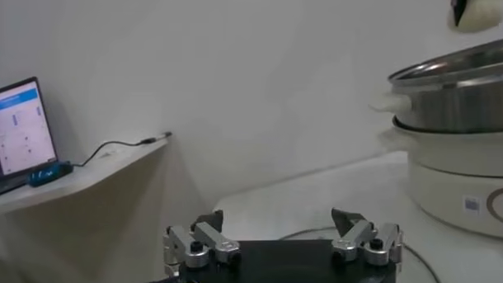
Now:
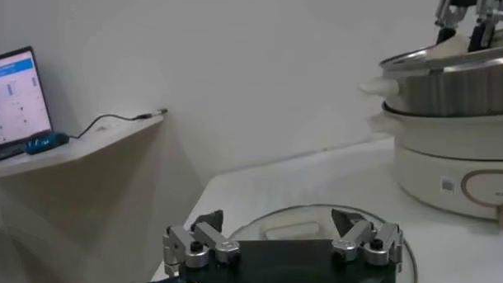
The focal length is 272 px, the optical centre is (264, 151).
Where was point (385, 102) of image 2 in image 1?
[396, 118]
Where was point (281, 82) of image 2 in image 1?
[285, 101]
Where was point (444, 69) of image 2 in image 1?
[459, 83]
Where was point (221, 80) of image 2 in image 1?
[224, 101]
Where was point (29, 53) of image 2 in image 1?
[33, 83]
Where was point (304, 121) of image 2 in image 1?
[311, 139]
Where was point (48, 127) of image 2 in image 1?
[52, 156]
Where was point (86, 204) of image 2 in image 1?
[91, 232]
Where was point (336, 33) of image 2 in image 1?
[338, 49]
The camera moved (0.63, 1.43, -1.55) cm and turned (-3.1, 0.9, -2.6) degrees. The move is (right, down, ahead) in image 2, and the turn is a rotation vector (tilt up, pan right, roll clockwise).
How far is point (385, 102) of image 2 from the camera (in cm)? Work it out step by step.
Match in image 1: (396, 118)
Lens distortion: small
Without the rotation = (396, 118) rotated by (3.1, -0.9, 2.6) degrees = (393, 109)
Parallax in x = 393 − 385 = 8 px, too small to triangulate
Depth ≈ 45.6 cm
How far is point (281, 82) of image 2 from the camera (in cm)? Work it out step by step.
Match in image 1: (285, 101)
Lens distortion: small
Without the rotation = (285, 101) rotated by (3.1, -0.9, 2.6) degrees = (284, 87)
Parallax in y = 87 − 82 = 5 px, too small to triangulate
Depth ≈ 71.7 cm
